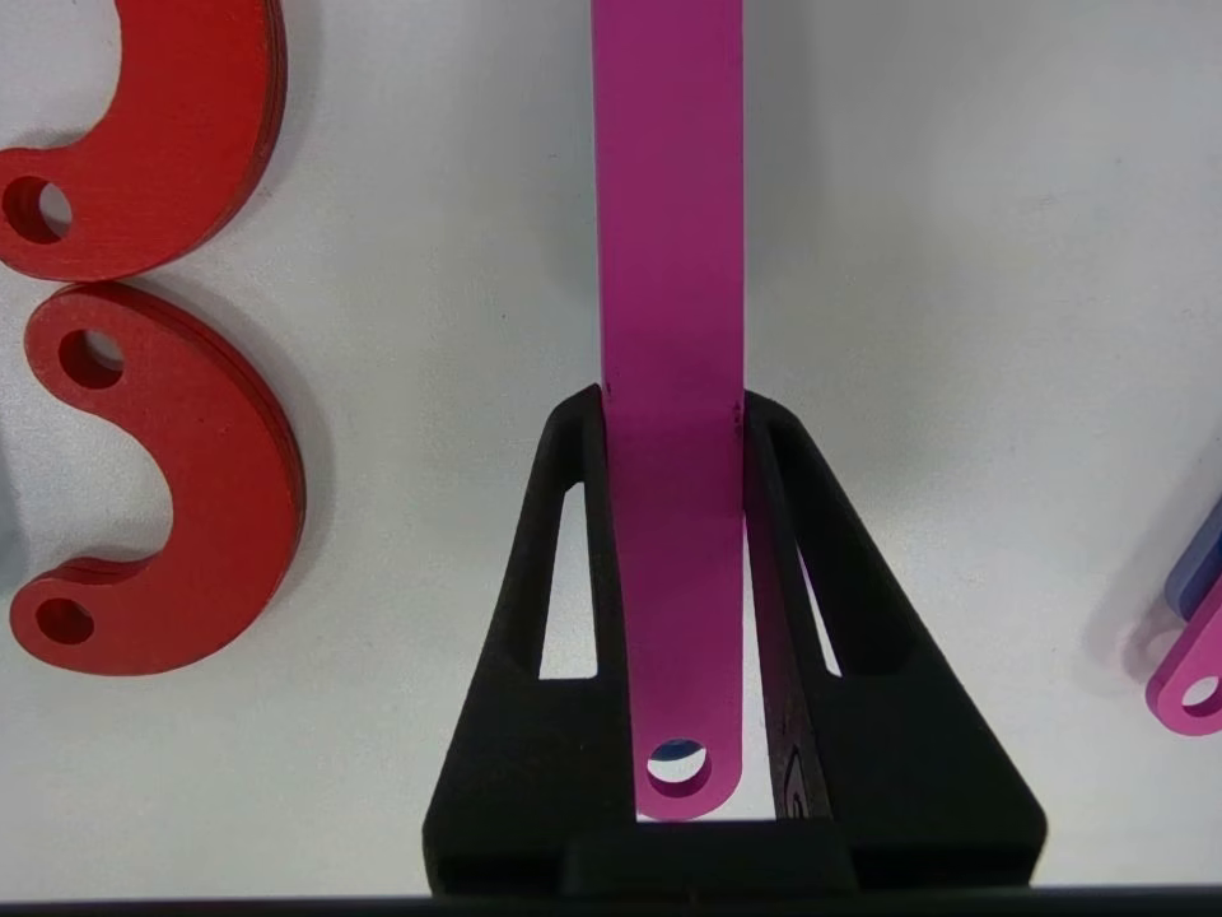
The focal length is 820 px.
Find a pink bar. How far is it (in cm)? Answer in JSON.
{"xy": [668, 255], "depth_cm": 11.1}
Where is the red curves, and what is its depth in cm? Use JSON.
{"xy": [177, 471], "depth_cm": 13.5}
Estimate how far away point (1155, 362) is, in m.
0.144
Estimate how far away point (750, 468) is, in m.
0.114
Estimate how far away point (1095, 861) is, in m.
0.186
